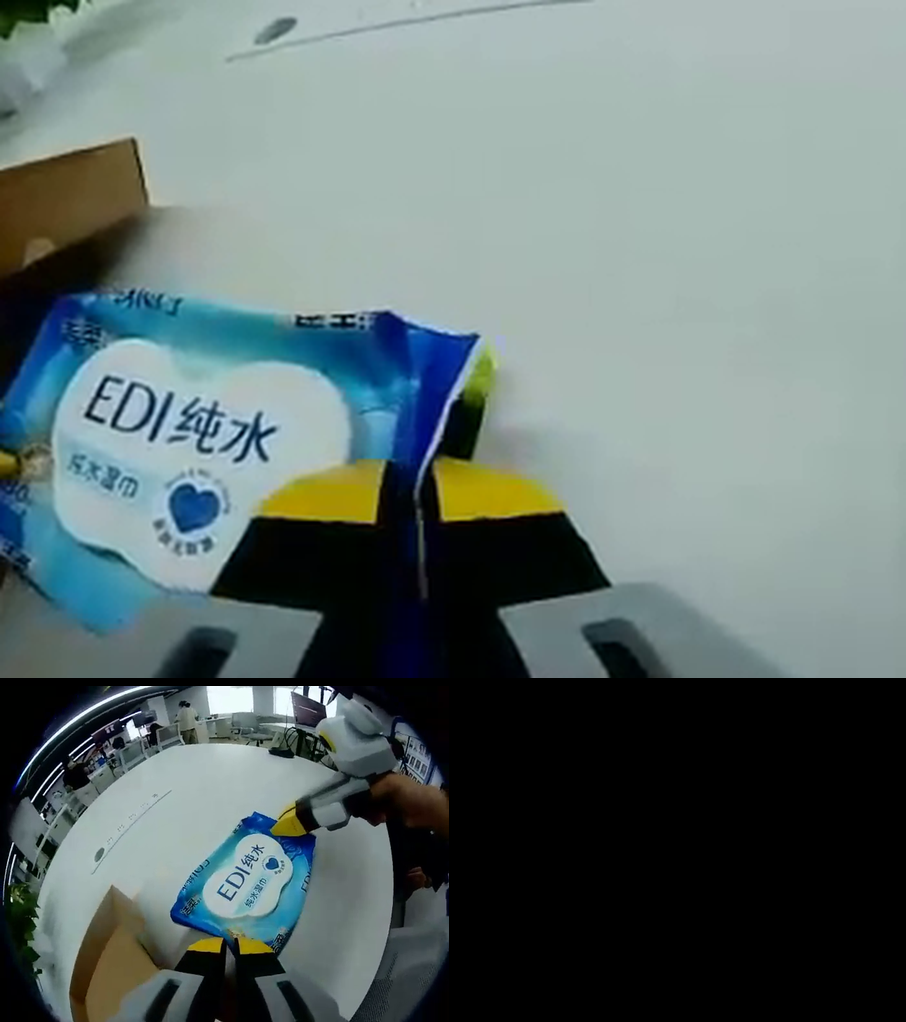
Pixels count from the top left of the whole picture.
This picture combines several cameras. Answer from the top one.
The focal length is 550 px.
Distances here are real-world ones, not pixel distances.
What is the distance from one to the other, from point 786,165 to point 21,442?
0.307 meters

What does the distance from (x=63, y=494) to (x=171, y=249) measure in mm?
154

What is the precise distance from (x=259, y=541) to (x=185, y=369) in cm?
9.2

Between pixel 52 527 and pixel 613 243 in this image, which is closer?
pixel 52 527

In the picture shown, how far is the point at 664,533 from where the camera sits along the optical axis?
0.453 feet

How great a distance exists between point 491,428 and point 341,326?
56 millimetres

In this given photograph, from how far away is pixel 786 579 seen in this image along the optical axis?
12.0 centimetres

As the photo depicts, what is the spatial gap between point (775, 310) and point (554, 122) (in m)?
0.131

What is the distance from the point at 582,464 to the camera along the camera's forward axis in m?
0.154

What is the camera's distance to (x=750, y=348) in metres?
0.157

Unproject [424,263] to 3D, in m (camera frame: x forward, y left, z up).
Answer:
(0.206, 0.011, 0.028)

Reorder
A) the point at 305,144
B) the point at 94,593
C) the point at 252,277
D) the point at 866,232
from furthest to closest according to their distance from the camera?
the point at 305,144 → the point at 252,277 → the point at 866,232 → the point at 94,593

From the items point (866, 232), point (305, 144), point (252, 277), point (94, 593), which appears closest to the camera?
point (94, 593)

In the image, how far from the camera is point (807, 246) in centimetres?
16.7

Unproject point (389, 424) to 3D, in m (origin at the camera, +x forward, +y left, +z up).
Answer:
(0.135, 0.016, -0.022)

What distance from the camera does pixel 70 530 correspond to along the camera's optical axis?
0.127 metres

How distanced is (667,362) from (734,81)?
0.154 metres

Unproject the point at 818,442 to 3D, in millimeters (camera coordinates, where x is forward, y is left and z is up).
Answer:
(136, -109, -37)

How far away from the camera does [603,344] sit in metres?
0.172

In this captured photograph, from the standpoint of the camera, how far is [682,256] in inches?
7.06

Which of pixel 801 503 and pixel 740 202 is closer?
pixel 801 503

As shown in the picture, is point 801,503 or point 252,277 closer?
point 801,503

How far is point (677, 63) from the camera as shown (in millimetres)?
231
